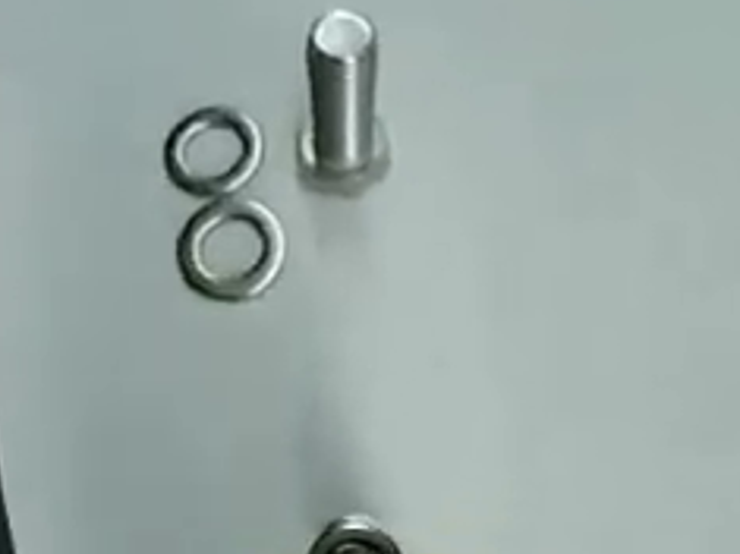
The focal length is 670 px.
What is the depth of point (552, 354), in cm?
20.7
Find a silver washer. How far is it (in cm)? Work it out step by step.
Position in the image: (228, 212)
Endpoints: (177, 250), (284, 250)
Apparent size = 284 − 177 = 107 px
Physical size ≈ 3.6 cm
Distance from the camera = focal length × physical size / apparent size = 670 × 3.6 / 107 = 22.5 cm
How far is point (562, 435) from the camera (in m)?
0.197
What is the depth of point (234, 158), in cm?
23.3
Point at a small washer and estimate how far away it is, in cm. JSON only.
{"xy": [222, 118], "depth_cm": 23.8}
